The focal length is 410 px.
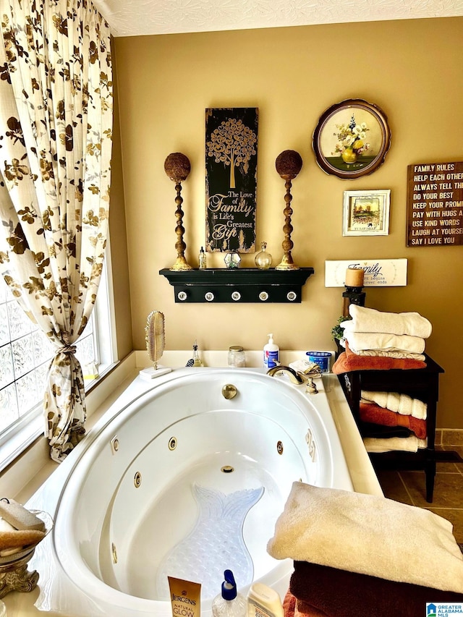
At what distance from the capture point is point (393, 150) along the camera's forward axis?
93.7 inches

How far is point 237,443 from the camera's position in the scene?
2.40 metres

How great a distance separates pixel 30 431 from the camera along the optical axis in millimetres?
1600

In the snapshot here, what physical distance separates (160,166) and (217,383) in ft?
4.49

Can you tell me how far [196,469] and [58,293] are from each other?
122 centimetres

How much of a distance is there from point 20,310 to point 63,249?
0.32 meters

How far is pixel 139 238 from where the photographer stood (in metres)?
2.63

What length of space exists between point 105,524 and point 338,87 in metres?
2.48

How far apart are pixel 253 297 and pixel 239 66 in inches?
53.1

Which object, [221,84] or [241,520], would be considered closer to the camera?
[241,520]

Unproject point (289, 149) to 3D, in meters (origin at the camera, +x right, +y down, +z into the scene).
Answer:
(0.35, -0.95, 2.46)

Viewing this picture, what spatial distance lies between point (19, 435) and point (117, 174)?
5.26ft

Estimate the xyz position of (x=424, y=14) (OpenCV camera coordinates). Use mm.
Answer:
(1034, -1575, 2211)

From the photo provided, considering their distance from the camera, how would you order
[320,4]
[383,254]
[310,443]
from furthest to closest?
[383,254]
[320,4]
[310,443]

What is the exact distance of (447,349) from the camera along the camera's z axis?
2.50 metres

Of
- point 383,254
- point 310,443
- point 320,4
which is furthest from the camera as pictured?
point 383,254

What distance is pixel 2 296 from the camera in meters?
1.57

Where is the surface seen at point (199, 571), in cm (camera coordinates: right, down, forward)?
(-12, 100, 158)

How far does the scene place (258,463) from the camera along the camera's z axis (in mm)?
2283

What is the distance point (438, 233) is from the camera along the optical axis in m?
2.40

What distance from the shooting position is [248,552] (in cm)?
167

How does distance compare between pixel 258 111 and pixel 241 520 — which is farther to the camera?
pixel 258 111

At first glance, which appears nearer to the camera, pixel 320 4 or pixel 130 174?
pixel 320 4
